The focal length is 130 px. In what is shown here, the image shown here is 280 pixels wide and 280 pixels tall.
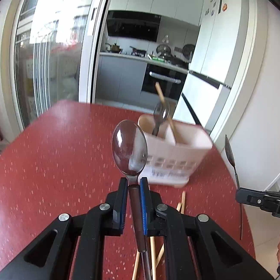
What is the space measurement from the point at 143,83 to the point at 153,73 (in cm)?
22.7

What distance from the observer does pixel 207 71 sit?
744 millimetres

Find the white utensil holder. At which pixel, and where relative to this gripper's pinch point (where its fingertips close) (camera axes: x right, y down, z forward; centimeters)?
(178, 157), offset (7.9, -0.9, 11.6)

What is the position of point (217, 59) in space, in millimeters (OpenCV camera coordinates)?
(473, -491, 593)

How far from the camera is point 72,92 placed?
0.662 meters

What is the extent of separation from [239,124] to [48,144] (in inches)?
29.42

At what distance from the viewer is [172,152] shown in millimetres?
235

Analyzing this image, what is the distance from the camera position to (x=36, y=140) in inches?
12.83

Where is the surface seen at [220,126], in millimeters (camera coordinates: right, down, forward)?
(366, -67, 524)

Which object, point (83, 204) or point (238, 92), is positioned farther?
point (238, 92)

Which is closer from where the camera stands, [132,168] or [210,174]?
[132,168]

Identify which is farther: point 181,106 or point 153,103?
point 153,103

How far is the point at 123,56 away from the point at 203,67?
1250mm

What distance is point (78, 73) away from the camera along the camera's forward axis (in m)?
0.580

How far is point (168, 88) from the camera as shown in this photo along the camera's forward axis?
1.846 m

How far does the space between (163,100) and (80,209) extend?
27.9cm

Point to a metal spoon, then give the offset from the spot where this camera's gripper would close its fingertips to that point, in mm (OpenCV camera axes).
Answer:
(129, 147), offset (-3, -35, -15)

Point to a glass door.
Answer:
[51, 65]

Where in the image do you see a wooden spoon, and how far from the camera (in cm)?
(160, 94), 27.3 cm

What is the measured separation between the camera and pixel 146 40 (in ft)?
6.002

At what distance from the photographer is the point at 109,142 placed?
0.394 metres
